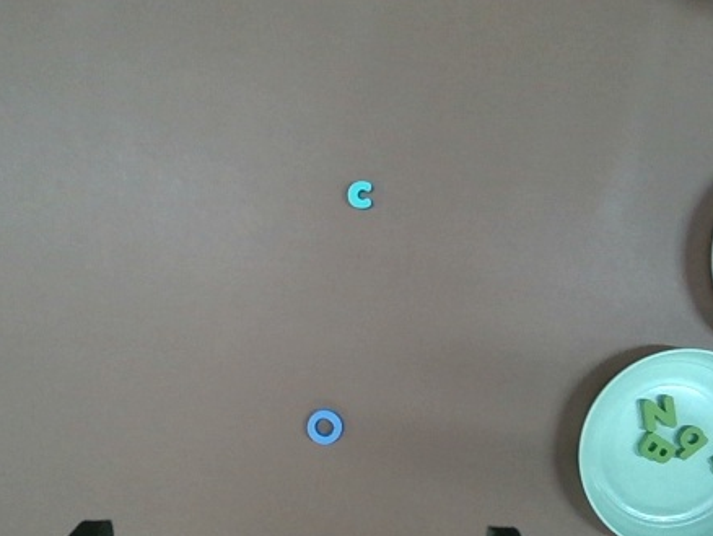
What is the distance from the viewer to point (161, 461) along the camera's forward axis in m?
0.59

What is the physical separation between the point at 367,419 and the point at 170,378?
19.1cm

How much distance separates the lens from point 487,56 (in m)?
0.60

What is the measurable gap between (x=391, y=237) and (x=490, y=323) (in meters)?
0.12

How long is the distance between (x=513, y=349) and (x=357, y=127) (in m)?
0.26

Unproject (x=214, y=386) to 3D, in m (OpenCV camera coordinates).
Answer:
(-0.135, 0.113, 0.588)

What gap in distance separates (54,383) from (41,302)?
0.08 m

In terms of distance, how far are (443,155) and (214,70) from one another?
225mm

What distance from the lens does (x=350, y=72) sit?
1.954 feet

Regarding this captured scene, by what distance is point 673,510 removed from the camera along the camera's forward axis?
0.60m

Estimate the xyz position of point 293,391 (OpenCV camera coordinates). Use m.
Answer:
(-0.060, 0.118, 0.592)

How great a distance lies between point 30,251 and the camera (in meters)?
0.58

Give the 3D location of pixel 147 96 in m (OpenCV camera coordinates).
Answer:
(-0.192, -0.156, 0.586)

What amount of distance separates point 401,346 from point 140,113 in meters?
0.32

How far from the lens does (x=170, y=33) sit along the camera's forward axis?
58.7 cm

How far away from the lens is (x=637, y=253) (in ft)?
2.00

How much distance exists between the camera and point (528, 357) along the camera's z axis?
60.3 cm

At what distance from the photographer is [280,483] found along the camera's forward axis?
0.59 m
